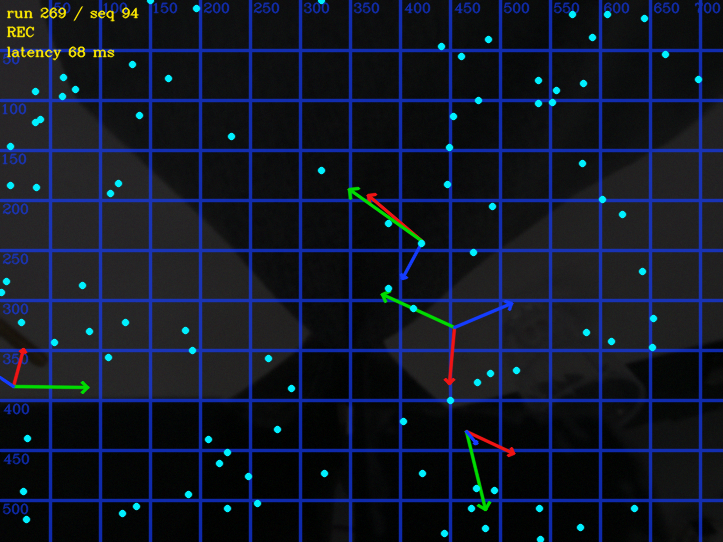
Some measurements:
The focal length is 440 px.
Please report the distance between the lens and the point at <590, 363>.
0.325 m.
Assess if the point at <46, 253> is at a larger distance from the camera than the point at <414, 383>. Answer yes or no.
Yes.
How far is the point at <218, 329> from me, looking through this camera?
0.347 m.
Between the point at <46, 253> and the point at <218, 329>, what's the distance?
0.123 m.
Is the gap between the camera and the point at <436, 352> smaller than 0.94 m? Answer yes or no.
Yes.
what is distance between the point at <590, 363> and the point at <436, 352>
0.126 m.
